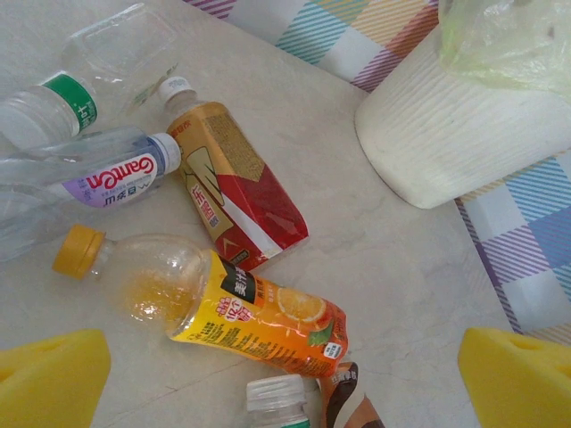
red-and-gold labelled bottle in frame ... True.
orange juice bottle (x, y) ... <259, 316>
